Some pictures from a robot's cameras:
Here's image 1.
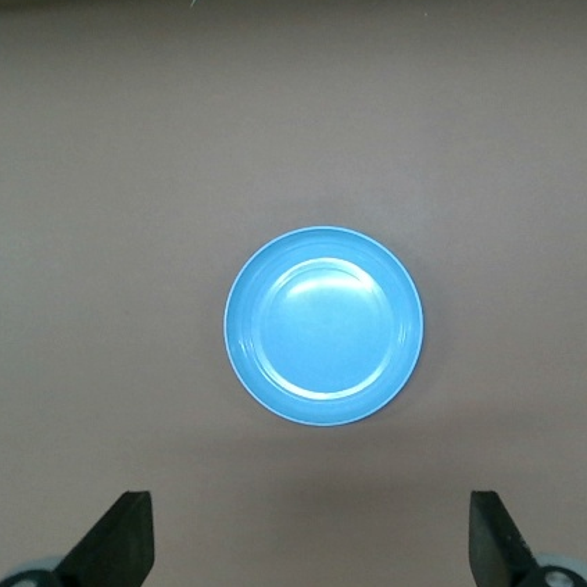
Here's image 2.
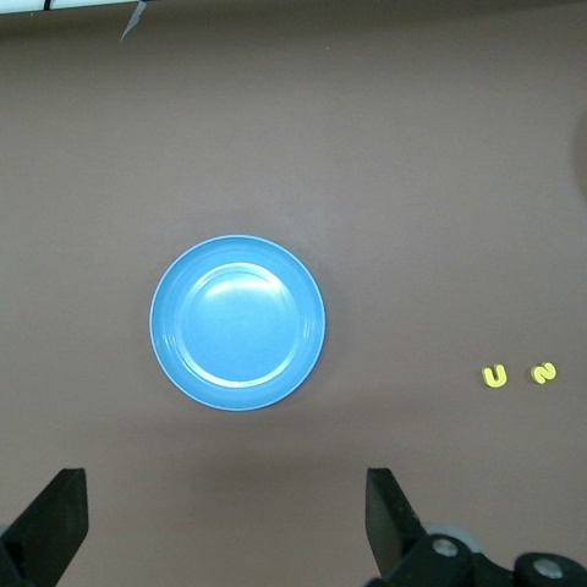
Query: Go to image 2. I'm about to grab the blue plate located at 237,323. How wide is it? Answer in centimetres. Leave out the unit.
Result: 20.0
